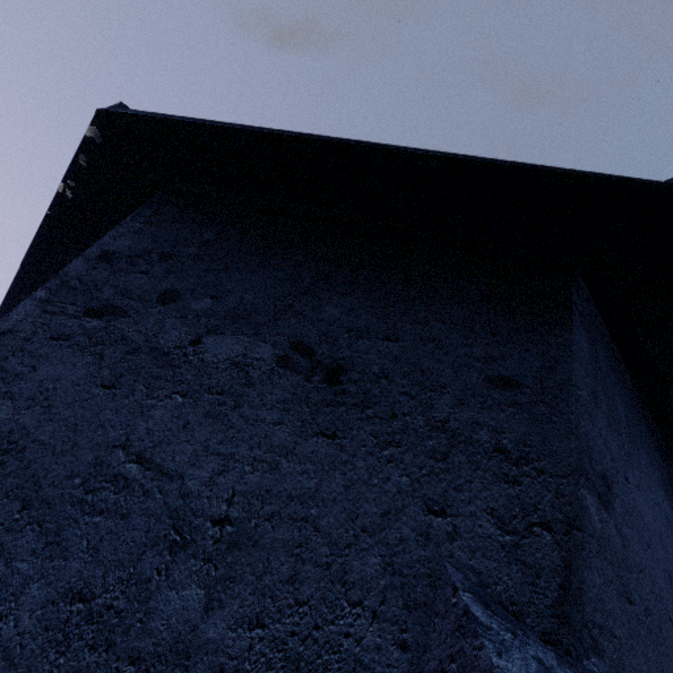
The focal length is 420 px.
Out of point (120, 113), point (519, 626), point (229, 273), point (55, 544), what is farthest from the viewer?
point (120, 113)

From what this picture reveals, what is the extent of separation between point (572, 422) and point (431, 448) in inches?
27.9

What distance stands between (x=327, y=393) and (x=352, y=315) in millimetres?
595

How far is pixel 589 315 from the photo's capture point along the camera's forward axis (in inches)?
115

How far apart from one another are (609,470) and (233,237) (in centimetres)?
280

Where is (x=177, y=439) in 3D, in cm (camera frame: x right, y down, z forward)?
(-79, 51, 202)

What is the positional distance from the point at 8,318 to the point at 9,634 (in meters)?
1.87

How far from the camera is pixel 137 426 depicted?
2.07 meters

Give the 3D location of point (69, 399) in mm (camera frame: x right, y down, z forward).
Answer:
(-1438, 339, 2161)

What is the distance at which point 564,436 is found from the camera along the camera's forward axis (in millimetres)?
2080

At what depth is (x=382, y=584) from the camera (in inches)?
64.5

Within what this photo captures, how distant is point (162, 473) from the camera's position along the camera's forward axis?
190 cm

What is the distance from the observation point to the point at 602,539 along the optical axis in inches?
80.8

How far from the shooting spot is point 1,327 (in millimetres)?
2510

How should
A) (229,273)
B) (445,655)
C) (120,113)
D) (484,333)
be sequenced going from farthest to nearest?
(120,113) > (229,273) > (484,333) > (445,655)

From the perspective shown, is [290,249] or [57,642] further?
[290,249]

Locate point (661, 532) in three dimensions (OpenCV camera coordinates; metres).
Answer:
(2.13, 1.29, 2.96)

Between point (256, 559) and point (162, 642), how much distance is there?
42 centimetres

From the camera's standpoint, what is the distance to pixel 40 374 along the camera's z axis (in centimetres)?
227

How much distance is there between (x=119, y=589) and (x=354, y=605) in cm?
91

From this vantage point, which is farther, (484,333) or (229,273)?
(229,273)

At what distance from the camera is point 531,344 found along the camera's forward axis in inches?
97.1

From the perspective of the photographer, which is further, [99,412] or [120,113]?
[120,113]
